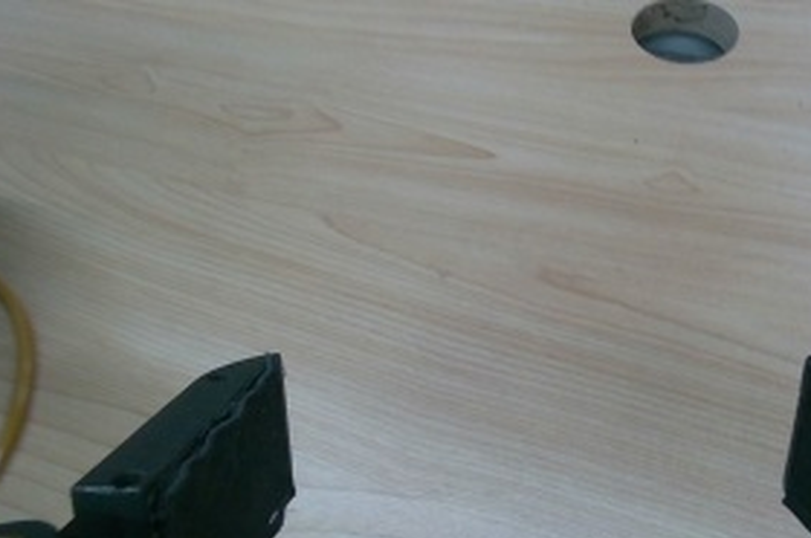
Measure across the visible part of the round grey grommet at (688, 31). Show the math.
True span ~ 5.0 cm
Edge pixels: (632, 31), (737, 31)
Span in the image = 737 - 632 = 105 px
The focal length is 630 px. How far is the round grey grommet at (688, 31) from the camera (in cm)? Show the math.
Depth = focal length * true span / span in the image = 630 * 5.0 / 105 = 30.0 cm
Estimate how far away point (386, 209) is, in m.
0.259
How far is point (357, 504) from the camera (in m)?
0.203
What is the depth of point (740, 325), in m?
0.224
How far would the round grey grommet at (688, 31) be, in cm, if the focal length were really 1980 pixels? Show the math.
Depth = focal length * true span / span in the image = 1980 * 5.0 / 105 = 94.3 cm
